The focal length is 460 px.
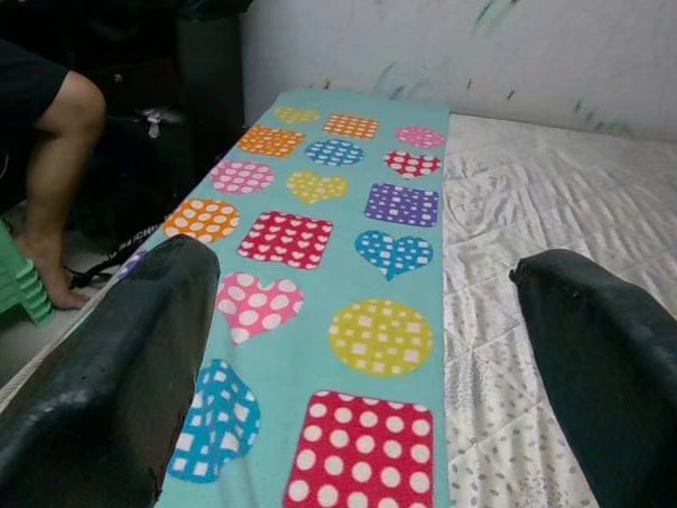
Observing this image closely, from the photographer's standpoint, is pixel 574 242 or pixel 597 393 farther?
pixel 574 242

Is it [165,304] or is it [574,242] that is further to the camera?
[574,242]

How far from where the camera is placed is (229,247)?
742mm

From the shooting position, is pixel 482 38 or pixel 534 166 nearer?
pixel 534 166

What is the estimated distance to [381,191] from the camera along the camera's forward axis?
0.922 meters

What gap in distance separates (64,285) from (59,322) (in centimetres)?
9.2

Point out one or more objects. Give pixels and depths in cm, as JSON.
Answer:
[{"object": "red dotted square", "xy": [360, 456], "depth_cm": 46.7}]

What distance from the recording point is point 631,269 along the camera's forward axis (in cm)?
76.3

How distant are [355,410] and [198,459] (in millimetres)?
171

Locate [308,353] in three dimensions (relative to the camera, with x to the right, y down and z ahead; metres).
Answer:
(-0.037, 0.125, 0.575)

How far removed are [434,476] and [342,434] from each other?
0.100 meters

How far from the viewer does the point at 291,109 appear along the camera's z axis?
1228 millimetres

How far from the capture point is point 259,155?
1.000 metres

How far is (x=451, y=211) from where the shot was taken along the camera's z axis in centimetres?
88.2

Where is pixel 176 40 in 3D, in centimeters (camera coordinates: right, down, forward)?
(-37.0, -48.7, 102.2)

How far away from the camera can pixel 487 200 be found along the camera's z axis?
928 millimetres

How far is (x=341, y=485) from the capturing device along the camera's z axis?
17.43 inches

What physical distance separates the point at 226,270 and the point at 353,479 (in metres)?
0.363
